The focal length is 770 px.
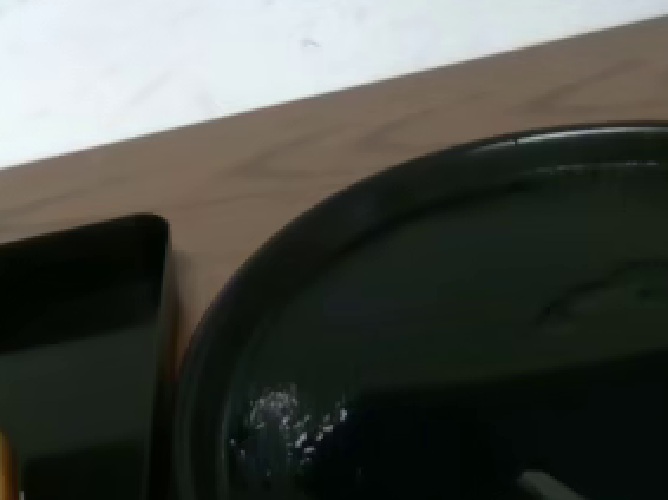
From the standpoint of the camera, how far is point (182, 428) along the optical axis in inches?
12.15

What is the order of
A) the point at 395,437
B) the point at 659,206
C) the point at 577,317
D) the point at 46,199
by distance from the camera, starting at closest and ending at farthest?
the point at 395,437, the point at 577,317, the point at 659,206, the point at 46,199

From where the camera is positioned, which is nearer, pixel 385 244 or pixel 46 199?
pixel 385 244

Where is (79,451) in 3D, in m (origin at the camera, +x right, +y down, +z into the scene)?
(-0.114, 0.090, 0.330)

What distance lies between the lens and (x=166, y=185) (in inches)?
20.78

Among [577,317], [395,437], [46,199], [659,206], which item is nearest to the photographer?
[395,437]

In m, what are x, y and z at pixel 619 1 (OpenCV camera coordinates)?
(0.209, -0.186, 0.606)

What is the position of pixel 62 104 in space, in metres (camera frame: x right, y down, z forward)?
(-0.213, -0.114, 0.576)

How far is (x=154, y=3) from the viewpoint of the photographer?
21.43 inches

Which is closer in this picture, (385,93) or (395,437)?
(395,437)

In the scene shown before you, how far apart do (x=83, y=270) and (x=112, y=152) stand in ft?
0.65

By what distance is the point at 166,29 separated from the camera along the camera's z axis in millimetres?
557

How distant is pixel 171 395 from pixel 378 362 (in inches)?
3.67

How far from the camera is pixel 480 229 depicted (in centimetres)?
41.8

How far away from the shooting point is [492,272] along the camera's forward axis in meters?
0.39

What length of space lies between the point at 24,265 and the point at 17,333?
0.04 m

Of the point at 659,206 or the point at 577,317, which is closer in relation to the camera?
the point at 577,317

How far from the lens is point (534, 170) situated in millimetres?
452

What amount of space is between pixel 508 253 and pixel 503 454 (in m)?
0.12

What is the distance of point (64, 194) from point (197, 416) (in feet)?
0.95

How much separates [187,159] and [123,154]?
6.0 cm

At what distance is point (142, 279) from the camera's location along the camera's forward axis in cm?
41.6

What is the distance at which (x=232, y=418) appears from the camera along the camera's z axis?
1.081ft
